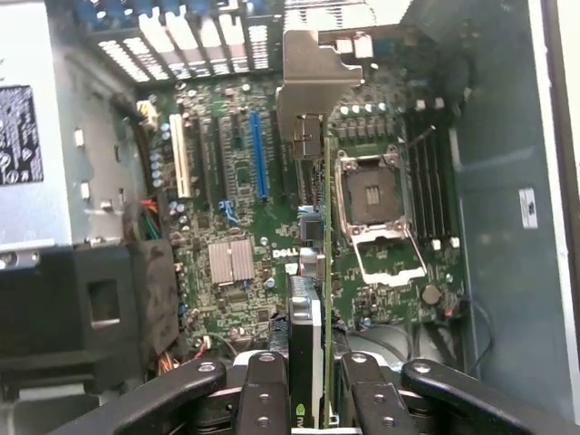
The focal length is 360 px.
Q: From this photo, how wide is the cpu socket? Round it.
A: 3 inches
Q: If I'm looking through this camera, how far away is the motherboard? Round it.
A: 15 inches
